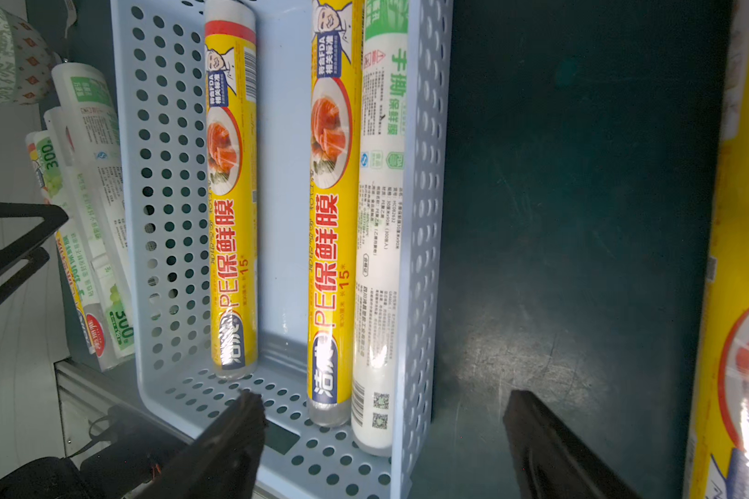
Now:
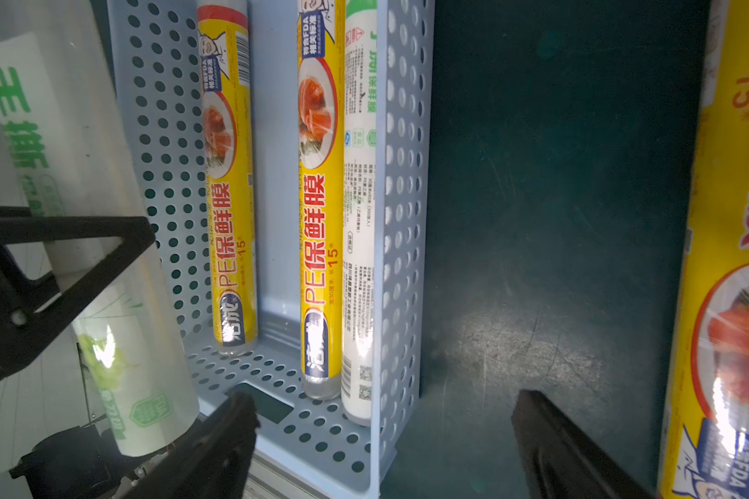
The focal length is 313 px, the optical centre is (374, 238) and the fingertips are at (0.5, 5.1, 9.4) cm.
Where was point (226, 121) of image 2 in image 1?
[231, 137]
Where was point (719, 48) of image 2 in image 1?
[741, 84]
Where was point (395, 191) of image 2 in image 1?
[417, 215]
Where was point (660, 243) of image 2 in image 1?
[678, 270]
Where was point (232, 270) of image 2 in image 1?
[233, 290]
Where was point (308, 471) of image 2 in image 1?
out of view
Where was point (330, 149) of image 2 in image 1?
[344, 169]
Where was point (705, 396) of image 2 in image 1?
[734, 426]
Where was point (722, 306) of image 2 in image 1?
out of view
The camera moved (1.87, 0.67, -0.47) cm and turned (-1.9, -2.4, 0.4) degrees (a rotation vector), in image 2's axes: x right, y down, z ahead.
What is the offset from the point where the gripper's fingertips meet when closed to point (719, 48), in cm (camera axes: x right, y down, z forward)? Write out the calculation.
Same point in image 1: (741, 84)
Lens distortion: small
With the camera's turn undone = (741, 84) rotated by (1.9, 2.4, -0.4) degrees = (780, 59)
Parallax in x = 780 - 719 = 61 px
Pixels from centre = 780 - 374 = 406 px
Depth = (focal length * move right - pixels from centre * move ahead) / parallax = (313 * 1.87 - 406 * (-0.47)) / 61 = (585.31 - (-190.82)) / 61 = 776.13 / 61 = 12.7 cm
Right of the camera: about 14.1 cm
Down from the camera: about -7.2 cm
From the fingertips = (right, down, depth) - fingertips = (14.1, -7.2, 12.7) - (0.5, 5.1, 9.4) = (13.6, -12.3, 3.3) cm
Between the fingers? no
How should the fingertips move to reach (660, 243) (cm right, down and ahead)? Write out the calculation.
Same point in image 1: (678, 270)
Lens distortion: small
With the camera's turn undone = (678, 270) rotated by (1.9, 2.4, -0.4) degrees = (704, 258)
Parallax in x = 704 - 660 = 44 px
Pixels from centre = 704 - 374 = 330 px
Depth = (focal length * move right - pixels from centre * move ahead) / parallax = (313 * 1.87 - 330 * (-0.47)) / 44 = (585.31 - (-155.1)) / 44 = 740.41 / 44 = 16.8 cm
Right of the camera = (x - centre x) * depth / focal length = (660 - 374) * 16.8 / 313 = 15.4 cm
Down from the camera = (y - centre y) * depth / focal length = (243 - 238) * 16.8 / 313 = 0.3 cm
From the fingertips = (right, down, depth) - fingertips = (15.4, 0.3, 16.8) - (0.5, 5.1, 9.4) = (14.9, -4.8, 7.4) cm
Between the fingers? no
